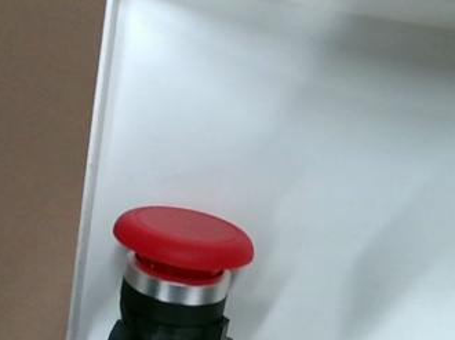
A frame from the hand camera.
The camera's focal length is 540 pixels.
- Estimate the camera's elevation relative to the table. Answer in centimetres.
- 31.3 centimeters
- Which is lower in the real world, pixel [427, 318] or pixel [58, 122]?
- Pixel [58, 122]
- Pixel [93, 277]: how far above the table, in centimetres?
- 16.4 centimeters
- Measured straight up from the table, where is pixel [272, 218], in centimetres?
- 15.6 centimeters
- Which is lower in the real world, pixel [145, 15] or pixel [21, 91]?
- Pixel [21, 91]
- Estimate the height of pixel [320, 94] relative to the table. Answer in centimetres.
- 15.7 centimeters
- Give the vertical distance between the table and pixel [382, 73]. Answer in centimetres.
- 15.8 centimeters
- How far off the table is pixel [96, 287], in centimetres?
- 16.4 centimeters
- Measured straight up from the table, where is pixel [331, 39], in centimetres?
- 15.9 centimeters
